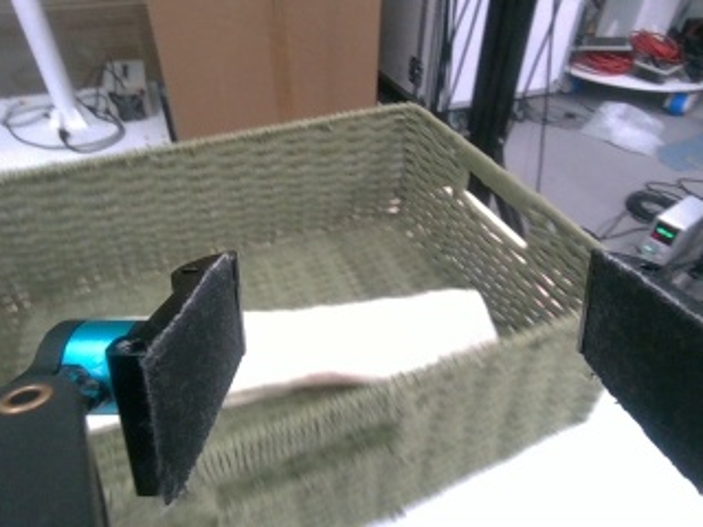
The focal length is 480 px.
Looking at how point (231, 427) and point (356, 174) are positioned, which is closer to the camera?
point (231, 427)

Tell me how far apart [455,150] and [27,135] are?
187.8 centimetres

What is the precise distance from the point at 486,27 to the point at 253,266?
39.22 inches

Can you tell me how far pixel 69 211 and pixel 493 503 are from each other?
0.348 m

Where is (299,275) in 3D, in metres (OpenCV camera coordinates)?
(-0.045, 0.010, 0.417)

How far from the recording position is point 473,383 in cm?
22.1

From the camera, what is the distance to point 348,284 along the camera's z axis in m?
0.409

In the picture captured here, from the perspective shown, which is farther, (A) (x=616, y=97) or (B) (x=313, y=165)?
(A) (x=616, y=97)

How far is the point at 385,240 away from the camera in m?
0.452

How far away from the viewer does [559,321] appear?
226 mm

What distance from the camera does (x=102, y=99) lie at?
190.9cm

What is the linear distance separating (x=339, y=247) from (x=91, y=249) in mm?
204

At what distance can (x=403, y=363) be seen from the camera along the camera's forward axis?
1.046 ft

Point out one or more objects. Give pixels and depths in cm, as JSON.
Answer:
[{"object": "cloth", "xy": [359, 334], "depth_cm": 33.7}, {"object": "basket wall", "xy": [392, 418], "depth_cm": 21.0}]

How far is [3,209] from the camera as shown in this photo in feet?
1.090

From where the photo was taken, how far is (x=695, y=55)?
2.353 metres

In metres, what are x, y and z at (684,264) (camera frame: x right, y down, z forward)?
(0.990, 0.003, 1.388)
